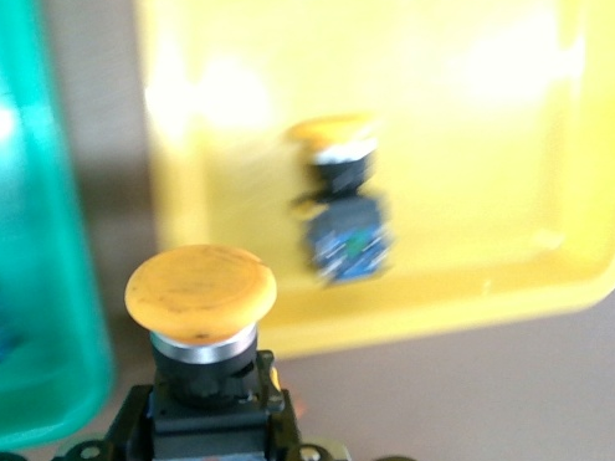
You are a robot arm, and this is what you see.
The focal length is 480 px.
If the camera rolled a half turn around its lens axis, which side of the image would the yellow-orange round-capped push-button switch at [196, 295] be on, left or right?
Right.
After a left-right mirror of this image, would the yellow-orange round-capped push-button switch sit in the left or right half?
Right.
